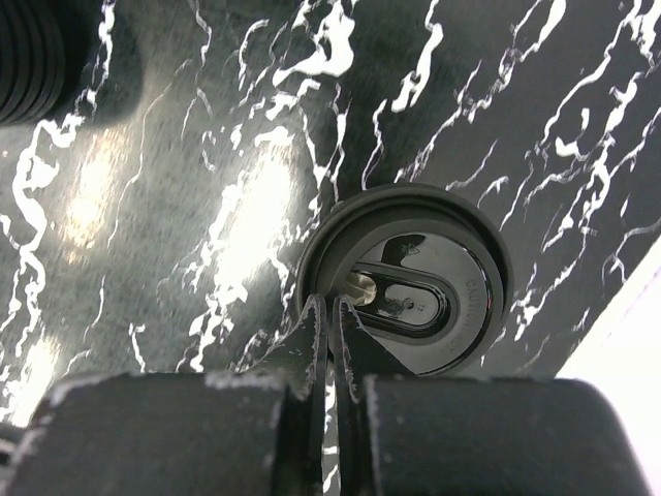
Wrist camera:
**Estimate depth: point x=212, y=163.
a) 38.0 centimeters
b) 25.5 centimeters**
b

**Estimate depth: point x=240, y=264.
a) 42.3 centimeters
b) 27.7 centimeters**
b

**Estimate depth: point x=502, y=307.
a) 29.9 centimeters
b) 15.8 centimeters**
b

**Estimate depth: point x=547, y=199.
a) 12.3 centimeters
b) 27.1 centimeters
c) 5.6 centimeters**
b

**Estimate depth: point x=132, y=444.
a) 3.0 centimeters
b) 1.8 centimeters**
a

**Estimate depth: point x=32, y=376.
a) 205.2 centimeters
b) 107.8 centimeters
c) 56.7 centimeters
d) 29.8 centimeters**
d

